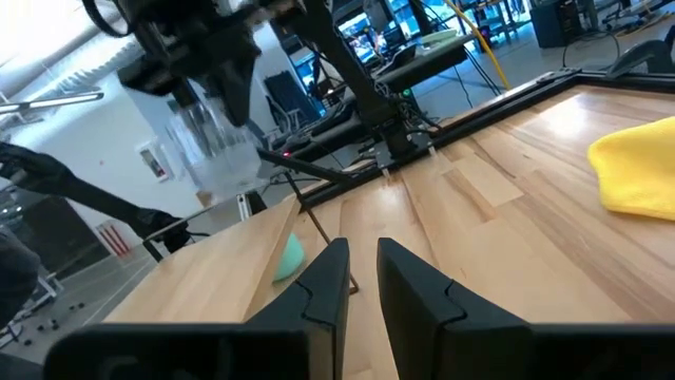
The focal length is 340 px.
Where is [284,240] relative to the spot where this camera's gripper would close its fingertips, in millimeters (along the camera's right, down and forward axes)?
(-54, 21, 186)

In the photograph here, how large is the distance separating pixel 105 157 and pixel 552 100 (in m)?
5.648

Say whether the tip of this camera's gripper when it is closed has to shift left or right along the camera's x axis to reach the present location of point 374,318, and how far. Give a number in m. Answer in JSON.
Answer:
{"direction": "right", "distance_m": 0.032}

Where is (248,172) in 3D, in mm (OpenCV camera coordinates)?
(-83, -20, 330)

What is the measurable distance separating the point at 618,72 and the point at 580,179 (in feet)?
1.018

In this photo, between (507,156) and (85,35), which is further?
(85,35)

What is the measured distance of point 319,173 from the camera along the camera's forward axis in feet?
2.523

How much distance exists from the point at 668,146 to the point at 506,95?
0.507m

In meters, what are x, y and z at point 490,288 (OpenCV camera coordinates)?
(0.149, 0.091, 0.326)

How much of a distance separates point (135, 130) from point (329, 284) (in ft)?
18.770

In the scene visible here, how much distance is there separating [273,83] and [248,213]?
3.944 m

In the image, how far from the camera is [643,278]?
0.263m

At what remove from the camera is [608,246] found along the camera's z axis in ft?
1.001

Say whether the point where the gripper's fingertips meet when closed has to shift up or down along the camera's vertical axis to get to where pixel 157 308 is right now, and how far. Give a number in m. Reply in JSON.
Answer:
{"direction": "down", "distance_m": 0.076}

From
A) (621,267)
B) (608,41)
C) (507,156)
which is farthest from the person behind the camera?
(608,41)

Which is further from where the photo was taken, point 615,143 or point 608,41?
point 608,41

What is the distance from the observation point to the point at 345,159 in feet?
3.672

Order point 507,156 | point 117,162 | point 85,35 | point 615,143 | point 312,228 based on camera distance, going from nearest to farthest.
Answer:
point 615,143 < point 507,156 < point 312,228 < point 85,35 < point 117,162

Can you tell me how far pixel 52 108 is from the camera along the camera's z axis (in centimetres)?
463.3

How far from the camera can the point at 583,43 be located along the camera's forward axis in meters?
3.547

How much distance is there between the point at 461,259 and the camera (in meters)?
0.386

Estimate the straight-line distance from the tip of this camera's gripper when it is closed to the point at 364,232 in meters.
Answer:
0.451

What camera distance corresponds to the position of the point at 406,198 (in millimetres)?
594

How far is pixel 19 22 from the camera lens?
397.2 centimetres

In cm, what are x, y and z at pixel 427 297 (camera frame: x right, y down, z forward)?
(1.9, 2.1, 6.9)

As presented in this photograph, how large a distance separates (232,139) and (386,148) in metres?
0.548

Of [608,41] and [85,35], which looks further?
[85,35]
